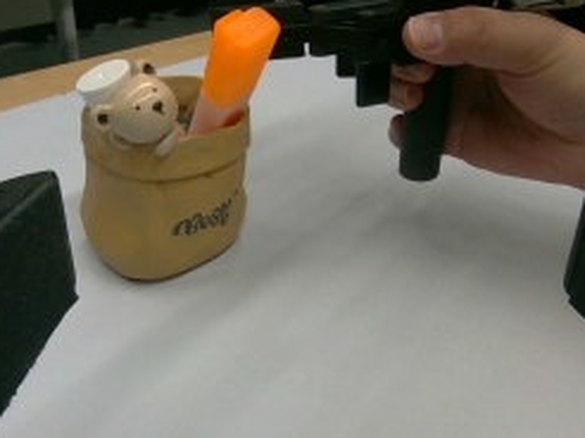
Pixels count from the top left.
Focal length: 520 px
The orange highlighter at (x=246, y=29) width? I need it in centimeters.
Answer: About 2.1cm
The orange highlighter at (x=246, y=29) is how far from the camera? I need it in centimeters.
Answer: About 19.4cm
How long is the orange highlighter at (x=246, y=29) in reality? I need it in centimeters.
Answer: About 5.8cm
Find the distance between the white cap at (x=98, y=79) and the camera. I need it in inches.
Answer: About 8.6in
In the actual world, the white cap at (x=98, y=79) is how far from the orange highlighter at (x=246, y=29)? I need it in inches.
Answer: About 2.7in
